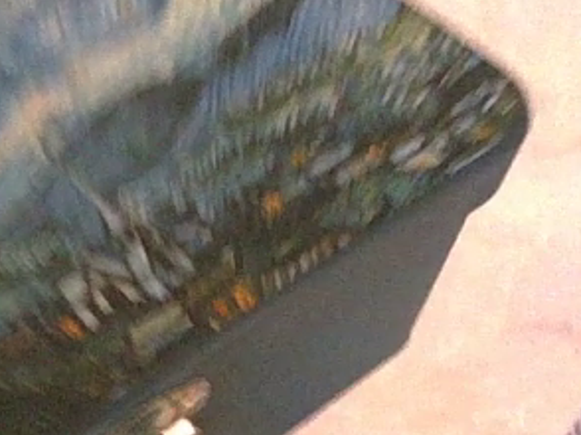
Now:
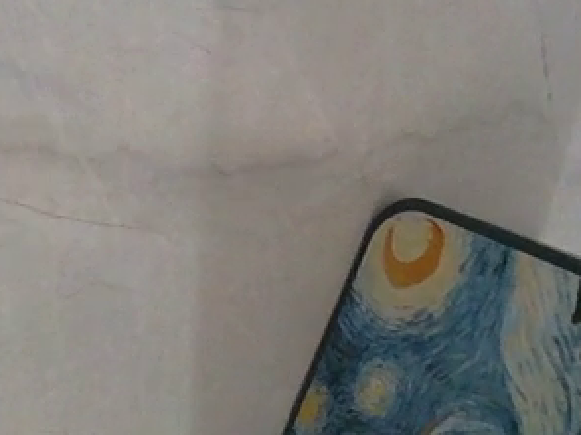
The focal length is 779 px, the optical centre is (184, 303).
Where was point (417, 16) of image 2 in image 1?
out of view
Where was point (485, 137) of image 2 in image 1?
out of view
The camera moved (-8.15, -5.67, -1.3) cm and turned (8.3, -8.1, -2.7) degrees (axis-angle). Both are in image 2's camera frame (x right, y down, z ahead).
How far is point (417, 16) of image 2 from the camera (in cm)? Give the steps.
Same point in image 1: out of view, so can't triangulate
Depth ≈ 20.1 cm
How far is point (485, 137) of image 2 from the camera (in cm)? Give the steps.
Same point in image 1: out of view, so can't triangulate
Depth ≈ 22.7 cm
